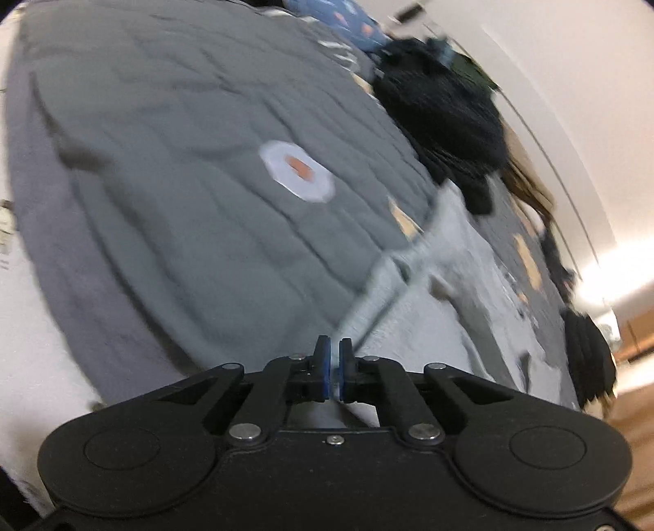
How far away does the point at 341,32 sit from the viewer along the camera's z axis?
64.4 centimetres

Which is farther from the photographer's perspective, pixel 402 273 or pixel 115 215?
pixel 402 273

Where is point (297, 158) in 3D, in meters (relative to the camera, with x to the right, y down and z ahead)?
(-0.033, -0.097, 0.254)

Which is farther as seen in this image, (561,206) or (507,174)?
(561,206)

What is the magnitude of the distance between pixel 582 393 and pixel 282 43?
50.71 inches

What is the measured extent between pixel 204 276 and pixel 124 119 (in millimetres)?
130

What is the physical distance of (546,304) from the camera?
0.867 meters

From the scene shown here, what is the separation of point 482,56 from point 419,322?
6.137 feet

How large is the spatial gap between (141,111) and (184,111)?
3.6 centimetres

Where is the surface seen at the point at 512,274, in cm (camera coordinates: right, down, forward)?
(42.0, 1.4, 64.1)

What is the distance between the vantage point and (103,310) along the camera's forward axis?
0.417ft

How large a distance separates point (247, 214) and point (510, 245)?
80.4 centimetres

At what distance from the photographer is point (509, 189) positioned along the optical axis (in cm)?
129.2

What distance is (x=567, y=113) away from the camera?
1.217 meters

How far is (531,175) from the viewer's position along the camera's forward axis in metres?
1.248

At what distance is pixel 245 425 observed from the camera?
60 mm

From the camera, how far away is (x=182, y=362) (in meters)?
0.145

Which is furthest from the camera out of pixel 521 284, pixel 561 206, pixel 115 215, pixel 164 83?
pixel 561 206

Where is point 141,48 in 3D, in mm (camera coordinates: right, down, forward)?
(-177, -200, 179)

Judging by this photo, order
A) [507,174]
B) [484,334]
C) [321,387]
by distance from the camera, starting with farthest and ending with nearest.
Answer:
1. [507,174]
2. [484,334]
3. [321,387]

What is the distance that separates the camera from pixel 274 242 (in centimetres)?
19.8

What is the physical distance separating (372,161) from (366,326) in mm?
231

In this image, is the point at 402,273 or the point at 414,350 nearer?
the point at 414,350
